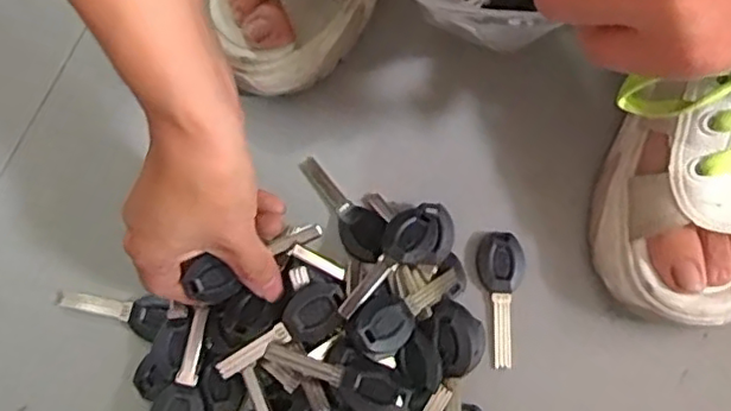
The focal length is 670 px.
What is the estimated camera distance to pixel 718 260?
1.090 ft

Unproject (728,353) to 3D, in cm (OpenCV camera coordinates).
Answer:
(19.9, 8.1, 37.0)

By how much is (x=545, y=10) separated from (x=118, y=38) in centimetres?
15.0

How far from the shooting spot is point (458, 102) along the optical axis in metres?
0.410

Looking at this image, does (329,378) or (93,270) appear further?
(93,270)

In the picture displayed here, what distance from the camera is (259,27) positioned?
0.373 m

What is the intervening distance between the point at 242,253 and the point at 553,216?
181 mm

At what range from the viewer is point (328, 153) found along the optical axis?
1.314 feet

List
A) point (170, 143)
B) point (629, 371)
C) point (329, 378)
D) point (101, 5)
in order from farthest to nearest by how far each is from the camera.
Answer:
point (629, 371), point (329, 378), point (170, 143), point (101, 5)

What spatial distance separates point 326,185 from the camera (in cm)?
39.6

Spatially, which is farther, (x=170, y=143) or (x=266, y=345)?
(x=266, y=345)

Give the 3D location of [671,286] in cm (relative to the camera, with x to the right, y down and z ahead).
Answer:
(15.4, 4.1, 33.8)

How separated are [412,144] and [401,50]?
6.3cm

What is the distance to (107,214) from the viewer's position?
393 mm

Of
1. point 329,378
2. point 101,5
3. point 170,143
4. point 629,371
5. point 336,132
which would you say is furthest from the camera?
point 336,132

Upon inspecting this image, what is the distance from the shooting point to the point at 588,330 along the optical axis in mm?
371

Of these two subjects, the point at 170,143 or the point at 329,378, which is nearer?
the point at 170,143

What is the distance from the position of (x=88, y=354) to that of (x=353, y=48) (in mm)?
235

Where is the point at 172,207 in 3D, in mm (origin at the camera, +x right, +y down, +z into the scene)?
(-85, 1, 296)

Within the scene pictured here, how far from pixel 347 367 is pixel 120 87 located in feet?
0.734

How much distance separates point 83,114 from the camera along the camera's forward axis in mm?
411

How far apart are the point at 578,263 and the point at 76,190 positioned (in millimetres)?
295

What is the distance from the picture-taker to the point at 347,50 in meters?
0.412
